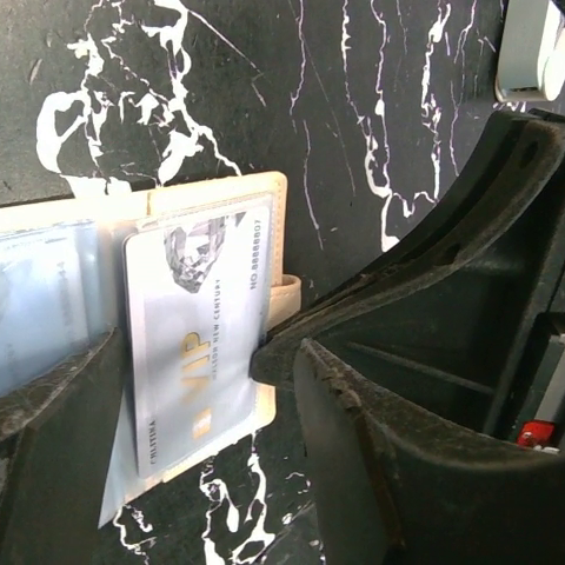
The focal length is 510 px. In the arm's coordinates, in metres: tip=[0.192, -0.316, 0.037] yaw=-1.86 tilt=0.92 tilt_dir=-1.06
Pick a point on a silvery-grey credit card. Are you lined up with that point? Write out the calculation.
Silvery-grey credit card: pixel (195, 258)
Going straight down, the gripper lands at: (176, 335)
Error right in the image ≈ 0.006 m
Error up in the image ≈ 0.025 m
Image right, in the arm's axes = (cos(yaw), sin(yaw)) = (cos(-1.86), sin(-1.86)) = (-0.285, -0.958)
Image up, in the arm's axes = (-sin(yaw), cos(yaw)) = (0.958, -0.285)
Move = error right × image right + error up × image up = 0.006 × (-0.285, -0.958) + 0.025 × (0.958, -0.285) = (0.022, -0.013) m
New position = tip + move = (0.192, -0.316) + (0.022, -0.013) = (0.214, -0.329) m
Distance to move = √(0.022² + (-0.013)²) = 0.026 m
Lined up (within 0.02 m)? 0.026 ≥ 0.02, so no
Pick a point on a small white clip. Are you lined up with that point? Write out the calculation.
Small white clip: pixel (539, 46)
Going straight down, the gripper lands at: (176, 335)
Error right in the image ≈ 0.232 m
Error up in the image ≈ 0.110 m
Image right, in the arm's axes = (cos(yaw), sin(yaw)) = (cos(-1.86), sin(-1.86)) = (-0.285, -0.958)
Image up, in the arm's axes = (-sin(yaw), cos(yaw)) = (0.958, -0.285)
Move = error right × image right + error up × image up = 0.232 × (-0.285, -0.958) + 0.110 × (0.958, -0.285) = (0.039, -0.254) m
New position = tip + move = (0.192, -0.316) + (0.039, -0.254) = (0.231, -0.570) m
Distance to move = √(0.039² + (-0.254)²) = 0.257 m
Lined up (within 0.02 m)? 0.257 ≥ 0.02, so no
